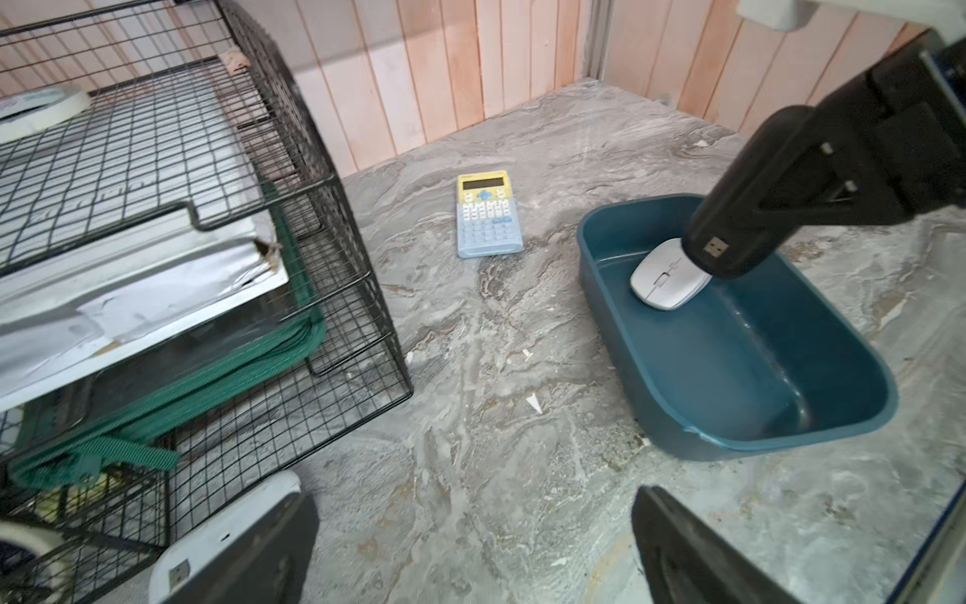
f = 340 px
Prompt: What's the camera's distance to the white oval computer mouse?
A. 34.4 cm B. 18.4 cm
Response: A.

Prompt: Is the yellow-and-blue pocket calculator positioned less than 62 cm from the arm's fingertips?
A. No B. Yes
Response: B.

Prompt: How far does the white oval computer mouse sit to either side of the jaws?
A. 18.8 cm to the right B. 18.8 cm to the left
Response: A.

